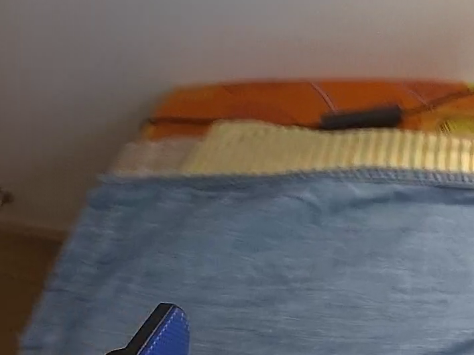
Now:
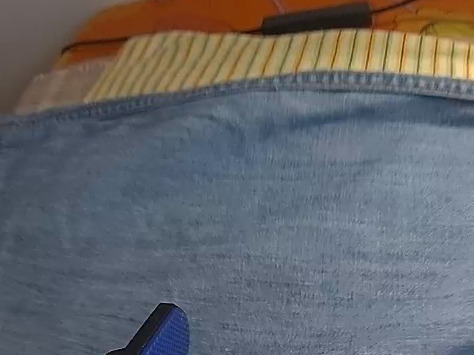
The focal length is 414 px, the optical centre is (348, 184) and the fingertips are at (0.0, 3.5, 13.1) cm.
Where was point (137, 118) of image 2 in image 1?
[236, 192]
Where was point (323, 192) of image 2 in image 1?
[375, 250]
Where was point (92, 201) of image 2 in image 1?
[210, 251]
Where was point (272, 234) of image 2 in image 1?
[343, 276]
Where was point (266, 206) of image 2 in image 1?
[336, 258]
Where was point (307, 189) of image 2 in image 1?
[364, 248]
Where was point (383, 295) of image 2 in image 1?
[414, 313]
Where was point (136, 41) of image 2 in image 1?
[219, 126]
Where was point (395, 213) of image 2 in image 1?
[420, 263]
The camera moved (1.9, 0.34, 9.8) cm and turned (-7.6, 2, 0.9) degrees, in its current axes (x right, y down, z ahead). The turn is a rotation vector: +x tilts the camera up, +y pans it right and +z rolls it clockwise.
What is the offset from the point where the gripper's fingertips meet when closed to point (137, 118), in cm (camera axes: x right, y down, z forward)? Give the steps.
In image 1: (236, 192)
Lens distortion: too large to triangulate
Depth ≈ 20.3 cm
Right of the camera ≈ -11.5 cm
Down from the camera ≈ -3.6 cm
Offset = (right, down, depth) - fingertips = (-11.5, -3.6, 20.3) - (0.0, 3.5, 13.1) = (-11.5, -7.1, 7.2) cm
Between the fingers? no
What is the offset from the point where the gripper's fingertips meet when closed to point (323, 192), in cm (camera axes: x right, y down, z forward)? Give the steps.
In image 1: (375, 250)
Lens distortion: small
Corrected for the turn = (375, 250) rotated by (7.6, -2, -0.9) degrees = (361, 194)
Shift in x = 361 - 323 = 38 px
Pixels from centre = 361 - 348 = 13 px
Depth = (focal length × move right - pixels from centre × move ahead) / shift = (414 × 1.9 - 13 × 9.8) / 38 = (786.6 - 127.4) / 38 = 659.2 / 38 = 17.3 cm
Right of the camera = (x - centre x) × depth / focal length = (323 - 348) × 17.3 / 414 = -1.0 cm
Down from the camera = (y - centre y) × depth / focal length = (192 - 184) × 17.3 / 414 = 0.3 cm
Offset = (right, down, depth) - fingertips = (-1.0, 0.3, 17.3) - (0.0, 3.5, 13.1) = (-1.0, -3.2, 4.2) cm
Between the fingers? no
